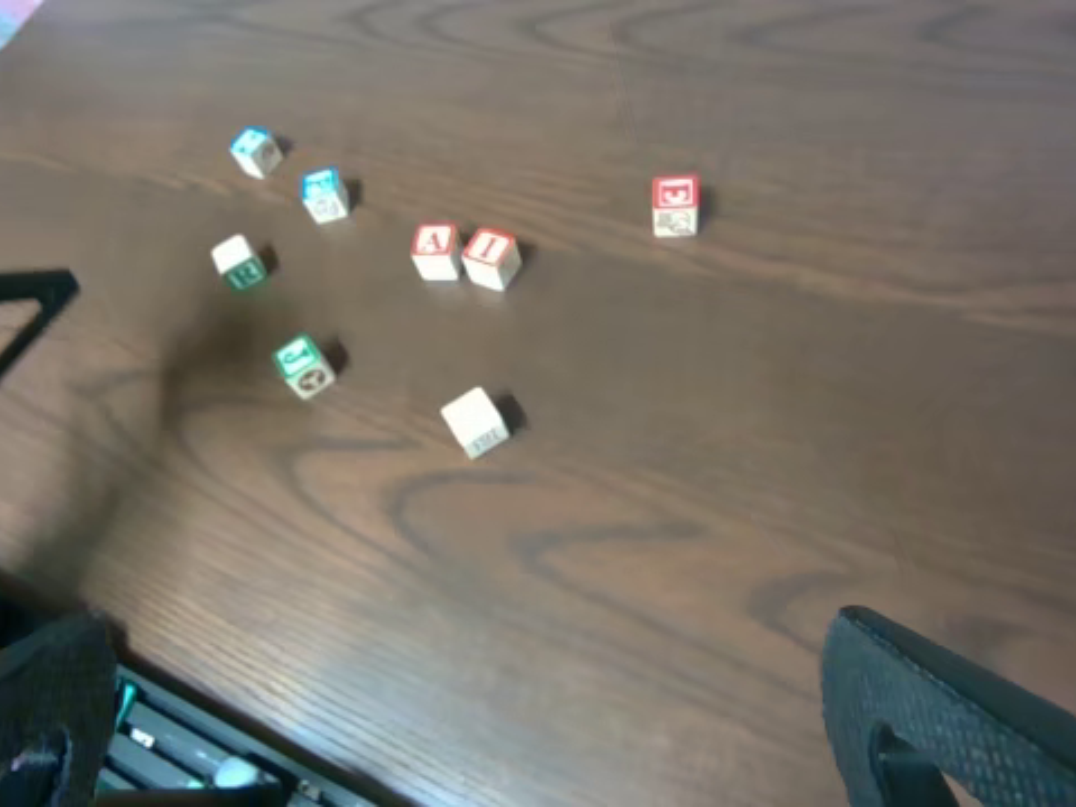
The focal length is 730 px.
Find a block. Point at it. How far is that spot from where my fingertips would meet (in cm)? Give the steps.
Where the fingertips would meet: pixel (455, 667), depth: about 9.5 cm
Block: pixel (471, 413), depth: about 47.4 cm
Ahead = object depth - fingertip depth = 47.4 - 9.5 = 37.9 cm
Right of the fingertips: about 1.0 cm
Down from the fingertips: about -2.6 cm
Total distance = sqrt(ahead^2 + right^2 + down^2) = sqrt(37.9^2 + 1.0^2 + (-2.6)^2) = 38.0 cm
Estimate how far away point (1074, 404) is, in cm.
40.6
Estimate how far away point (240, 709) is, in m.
0.45
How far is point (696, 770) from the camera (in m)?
0.37
